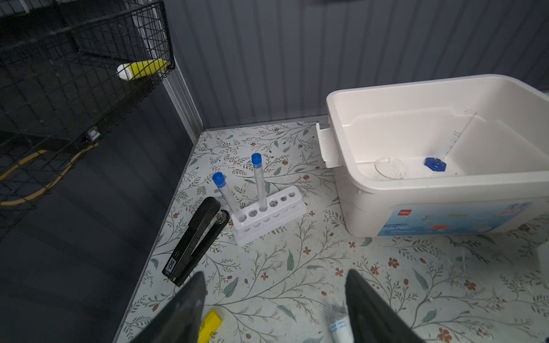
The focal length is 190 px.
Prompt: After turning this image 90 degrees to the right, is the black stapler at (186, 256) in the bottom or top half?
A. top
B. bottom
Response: A

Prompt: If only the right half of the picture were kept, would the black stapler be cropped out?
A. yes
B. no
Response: A

